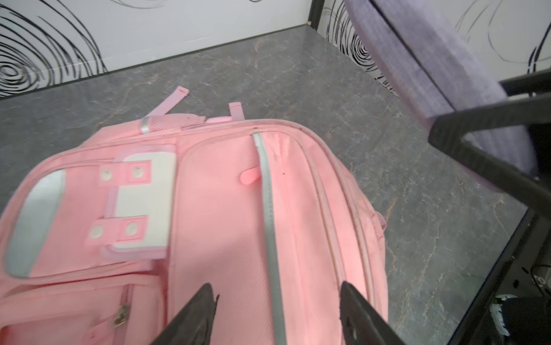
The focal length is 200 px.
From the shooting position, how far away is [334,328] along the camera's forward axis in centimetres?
14.9

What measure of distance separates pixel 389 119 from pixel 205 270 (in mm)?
492

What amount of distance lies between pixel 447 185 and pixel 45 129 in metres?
0.75

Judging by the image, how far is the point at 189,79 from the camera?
46.1 cm

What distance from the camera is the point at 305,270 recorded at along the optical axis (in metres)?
0.17

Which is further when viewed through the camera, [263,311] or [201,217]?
[201,217]

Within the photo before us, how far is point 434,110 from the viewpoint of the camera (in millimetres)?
116

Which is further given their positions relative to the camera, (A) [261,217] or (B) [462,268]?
(B) [462,268]

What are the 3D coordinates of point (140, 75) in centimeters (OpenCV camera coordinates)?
(-29.6, -19.9, 45.0)

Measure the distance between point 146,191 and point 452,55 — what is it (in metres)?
0.26

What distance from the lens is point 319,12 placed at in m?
0.67

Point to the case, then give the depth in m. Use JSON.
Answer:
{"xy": [428, 65], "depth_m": 0.111}

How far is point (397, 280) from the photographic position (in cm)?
29.4

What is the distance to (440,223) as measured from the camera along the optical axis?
350 mm

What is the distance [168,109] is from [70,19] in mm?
234

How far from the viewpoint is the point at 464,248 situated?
0.33m

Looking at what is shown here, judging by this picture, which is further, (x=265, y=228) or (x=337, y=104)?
(x=337, y=104)

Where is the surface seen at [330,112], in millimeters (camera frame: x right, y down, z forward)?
(127, -129, 462)
